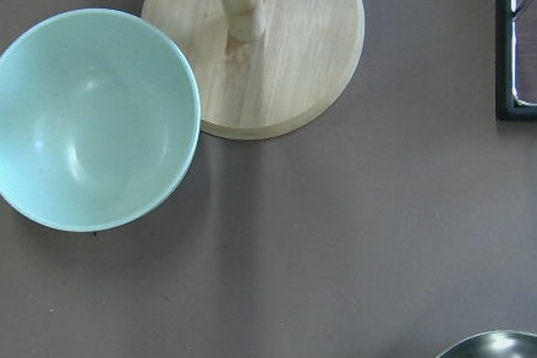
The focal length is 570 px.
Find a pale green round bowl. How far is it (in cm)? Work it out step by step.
Location: (91, 105)
Edges: (88, 9), (88, 230)
Span in the image = 230 - 9 = 221 px
Actual span ~ 13.2 cm
Depth = focal length * actual span / span in the image = 570 * 13.2 / 221 = 34.0 cm
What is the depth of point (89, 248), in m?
0.38
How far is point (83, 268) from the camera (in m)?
0.38
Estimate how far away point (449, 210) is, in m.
0.36
